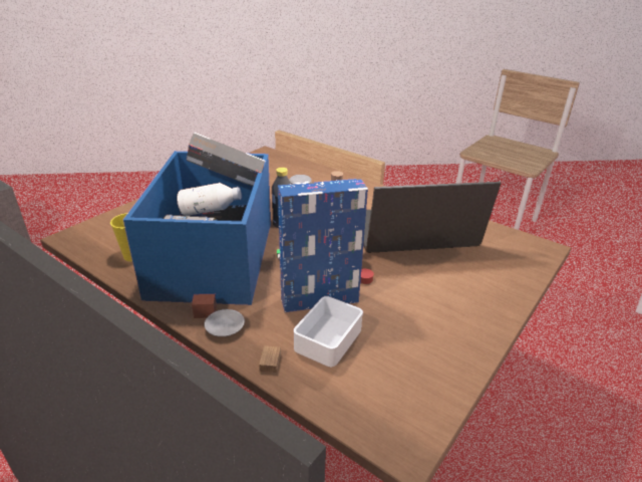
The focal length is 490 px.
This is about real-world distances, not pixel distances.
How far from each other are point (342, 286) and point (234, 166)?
1.372 ft

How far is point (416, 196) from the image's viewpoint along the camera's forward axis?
1242 millimetres

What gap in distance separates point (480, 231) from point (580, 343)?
1.167 meters

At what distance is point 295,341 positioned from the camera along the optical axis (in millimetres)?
1014

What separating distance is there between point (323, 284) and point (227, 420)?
739mm

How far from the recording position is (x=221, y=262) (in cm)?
108.9

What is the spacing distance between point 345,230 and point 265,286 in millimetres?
285

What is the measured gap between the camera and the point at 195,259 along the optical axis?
42.78 inches

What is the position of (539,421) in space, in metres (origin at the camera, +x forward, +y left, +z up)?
(1.810, -0.804, -0.663)

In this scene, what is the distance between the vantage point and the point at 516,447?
67.55 inches

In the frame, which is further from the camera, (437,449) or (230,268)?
(230,268)

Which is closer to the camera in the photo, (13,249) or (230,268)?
(13,249)

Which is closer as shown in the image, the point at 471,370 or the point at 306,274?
the point at 471,370

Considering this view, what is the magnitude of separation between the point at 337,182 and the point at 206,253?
12.87 inches

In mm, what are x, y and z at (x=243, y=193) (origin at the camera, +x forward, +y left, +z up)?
(1409, 223, 137)

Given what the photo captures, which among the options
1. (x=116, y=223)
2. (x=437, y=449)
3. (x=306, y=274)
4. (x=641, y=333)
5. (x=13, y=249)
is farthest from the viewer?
(x=641, y=333)

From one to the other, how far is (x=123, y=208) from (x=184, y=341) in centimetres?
64.0

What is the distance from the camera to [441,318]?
3.693ft

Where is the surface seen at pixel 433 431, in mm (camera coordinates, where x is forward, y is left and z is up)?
(873, -200, -338)

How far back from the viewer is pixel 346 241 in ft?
3.490

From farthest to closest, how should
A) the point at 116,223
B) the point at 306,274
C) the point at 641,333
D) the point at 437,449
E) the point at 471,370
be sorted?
the point at 641,333, the point at 116,223, the point at 306,274, the point at 471,370, the point at 437,449

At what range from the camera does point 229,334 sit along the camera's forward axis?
104.2cm

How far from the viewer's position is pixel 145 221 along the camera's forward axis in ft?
3.405
